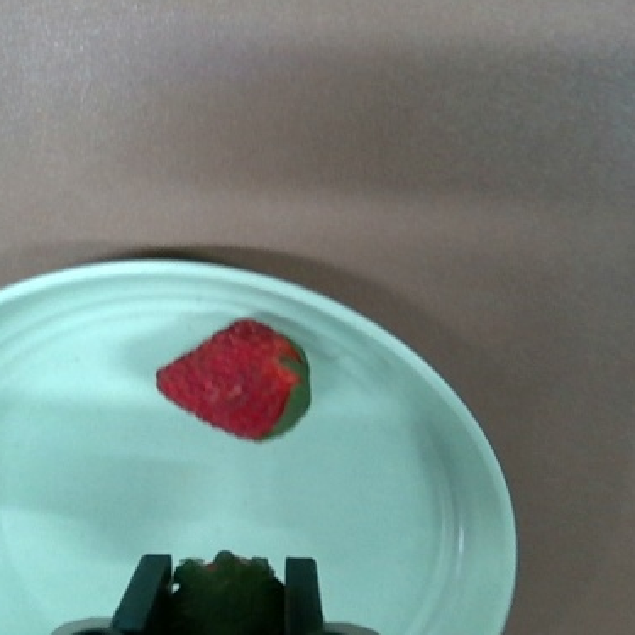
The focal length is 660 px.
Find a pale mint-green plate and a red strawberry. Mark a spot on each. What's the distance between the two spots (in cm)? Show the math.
Pale mint-green plate: at (16, 461), depth ≈ 20.1 cm
Red strawberry: at (241, 380), depth ≈ 16.4 cm
Gap across the image ≈ 7.5 cm
Depth gap = 20.1 - 16.4 = 3.7 cm
Total distance = sqrt(gap across the image^2 + depth gap^2) = sqrt(7.5^2 + 3.7^2) = 8.4 cm
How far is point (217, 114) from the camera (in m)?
0.166
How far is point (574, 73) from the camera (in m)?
0.162
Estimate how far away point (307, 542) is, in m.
0.213
